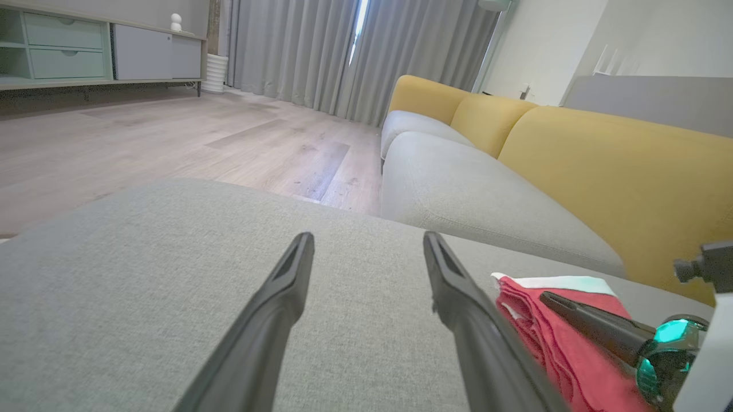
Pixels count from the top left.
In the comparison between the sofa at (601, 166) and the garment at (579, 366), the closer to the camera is the garment.
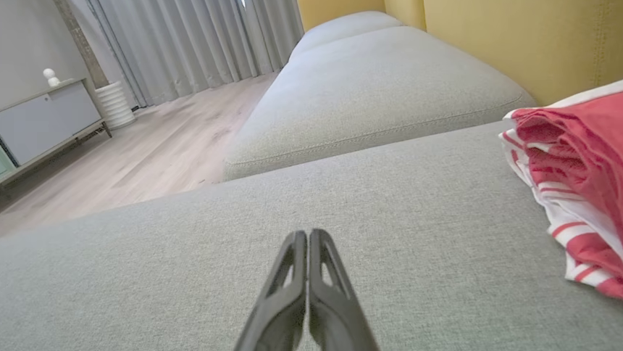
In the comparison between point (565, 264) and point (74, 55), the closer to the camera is point (565, 264).
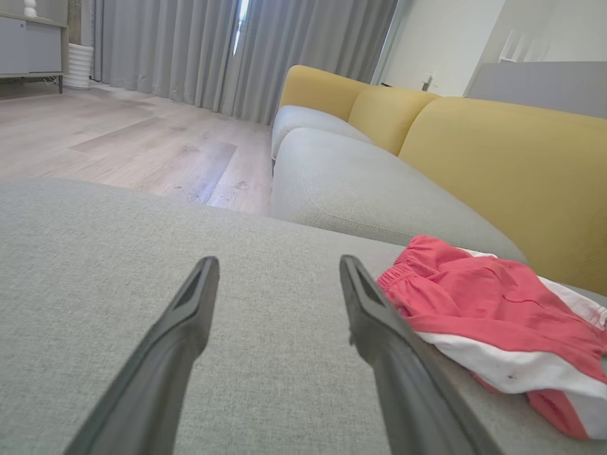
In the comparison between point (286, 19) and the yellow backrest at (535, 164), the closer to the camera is the yellow backrest at (535, 164).
